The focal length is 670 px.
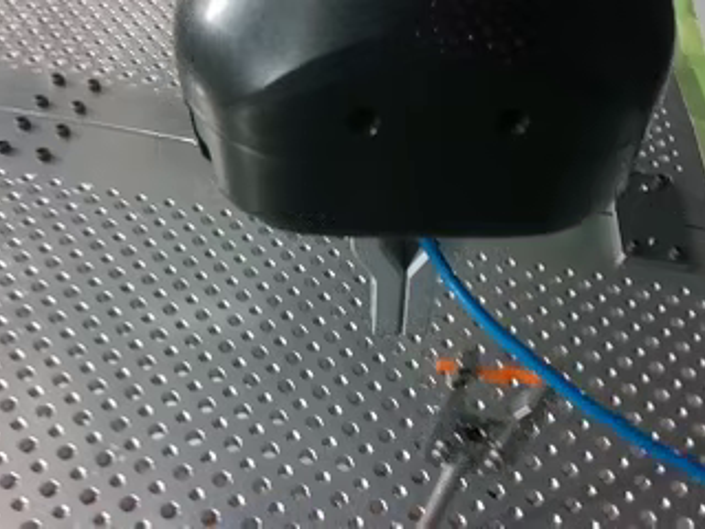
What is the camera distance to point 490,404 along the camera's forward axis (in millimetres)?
382

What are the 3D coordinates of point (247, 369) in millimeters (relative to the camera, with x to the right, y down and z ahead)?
(-60, 60, 381)

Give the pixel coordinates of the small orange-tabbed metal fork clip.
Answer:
(507, 375)

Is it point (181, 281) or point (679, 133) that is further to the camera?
point (679, 133)

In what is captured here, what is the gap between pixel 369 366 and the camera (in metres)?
0.391

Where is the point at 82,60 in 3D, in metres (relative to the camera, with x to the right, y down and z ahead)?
(-0.226, -0.171, 0.569)

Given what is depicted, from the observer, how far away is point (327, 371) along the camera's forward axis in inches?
15.17

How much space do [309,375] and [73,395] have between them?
128mm

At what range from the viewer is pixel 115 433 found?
0.347m

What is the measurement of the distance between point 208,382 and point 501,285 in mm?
200

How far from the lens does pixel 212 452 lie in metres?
0.346

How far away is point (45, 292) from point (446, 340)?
0.244 metres

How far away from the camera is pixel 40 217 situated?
1.456 ft

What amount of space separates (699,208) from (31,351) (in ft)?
1.573

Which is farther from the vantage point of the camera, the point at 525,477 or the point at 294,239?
the point at 294,239

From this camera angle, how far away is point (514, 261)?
1.517ft

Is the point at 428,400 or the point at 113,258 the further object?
the point at 113,258

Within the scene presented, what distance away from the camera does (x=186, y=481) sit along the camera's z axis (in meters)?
0.334
